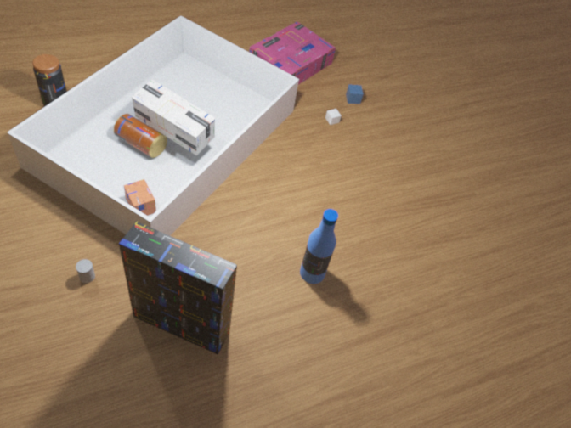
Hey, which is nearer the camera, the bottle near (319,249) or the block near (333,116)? the bottle
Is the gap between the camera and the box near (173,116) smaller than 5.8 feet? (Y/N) Y
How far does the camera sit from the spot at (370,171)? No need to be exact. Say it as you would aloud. five feet
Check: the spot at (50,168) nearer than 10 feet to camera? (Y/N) Y
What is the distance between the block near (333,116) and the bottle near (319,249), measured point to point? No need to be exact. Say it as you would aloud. two feet
